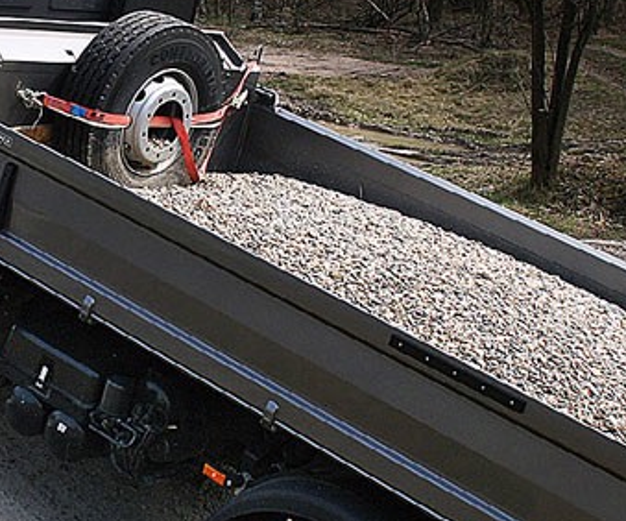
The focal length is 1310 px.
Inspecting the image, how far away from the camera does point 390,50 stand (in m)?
30.0

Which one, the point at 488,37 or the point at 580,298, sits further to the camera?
the point at 488,37

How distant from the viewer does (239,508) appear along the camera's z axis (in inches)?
194

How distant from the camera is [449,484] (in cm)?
437

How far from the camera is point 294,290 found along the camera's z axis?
182 inches

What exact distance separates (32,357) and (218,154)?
6.12ft

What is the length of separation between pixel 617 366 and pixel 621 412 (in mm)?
360

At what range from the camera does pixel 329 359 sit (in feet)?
15.2

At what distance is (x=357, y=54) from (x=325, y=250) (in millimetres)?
23969

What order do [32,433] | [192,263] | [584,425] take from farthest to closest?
[32,433] > [192,263] > [584,425]

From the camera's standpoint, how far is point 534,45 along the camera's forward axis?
627 inches

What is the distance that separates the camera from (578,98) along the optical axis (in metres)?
24.7

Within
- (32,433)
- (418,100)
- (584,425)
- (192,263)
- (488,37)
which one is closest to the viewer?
(584,425)

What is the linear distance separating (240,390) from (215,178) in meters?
2.09

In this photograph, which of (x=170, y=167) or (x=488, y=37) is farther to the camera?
(x=488, y=37)

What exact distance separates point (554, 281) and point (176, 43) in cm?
212

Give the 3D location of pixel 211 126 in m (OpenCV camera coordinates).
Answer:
(-0.52, -0.68, 6.63)

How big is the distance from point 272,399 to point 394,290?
84 cm

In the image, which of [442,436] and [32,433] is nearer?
[442,436]

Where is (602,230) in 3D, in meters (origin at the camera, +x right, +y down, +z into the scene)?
(3.11, -0.33, 14.03)

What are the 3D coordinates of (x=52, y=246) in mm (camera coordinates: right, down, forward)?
(-1087, -58, 5455)

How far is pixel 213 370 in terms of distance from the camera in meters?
4.92

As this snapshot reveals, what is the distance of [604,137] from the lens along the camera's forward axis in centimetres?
2196
